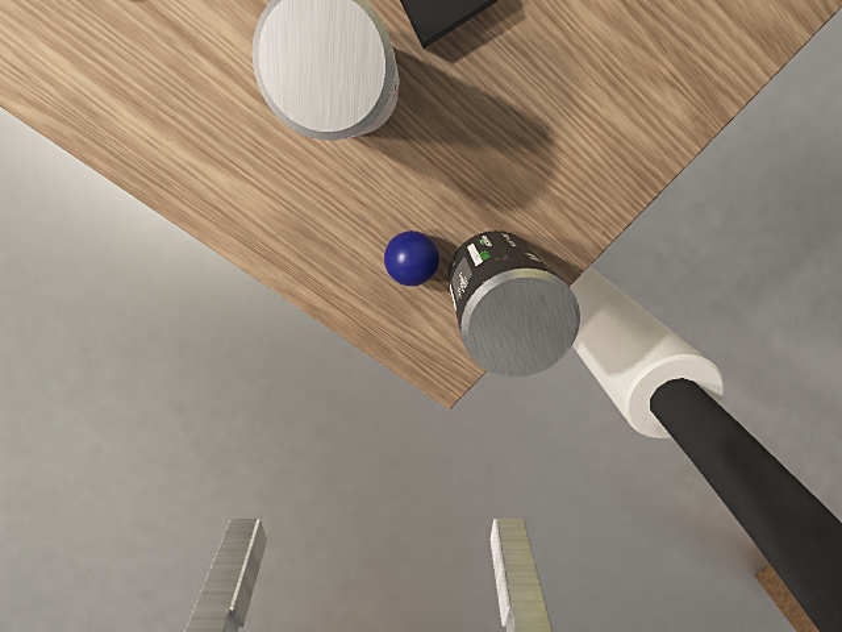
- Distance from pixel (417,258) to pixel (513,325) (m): 0.09
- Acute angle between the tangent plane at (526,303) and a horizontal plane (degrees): 0
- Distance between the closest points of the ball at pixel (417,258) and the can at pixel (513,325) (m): 0.01
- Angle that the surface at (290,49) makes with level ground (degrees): 0
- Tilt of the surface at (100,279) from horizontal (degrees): 0
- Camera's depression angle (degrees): 67
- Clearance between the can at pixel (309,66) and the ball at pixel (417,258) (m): 0.07
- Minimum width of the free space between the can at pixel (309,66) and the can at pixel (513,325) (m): 0.11
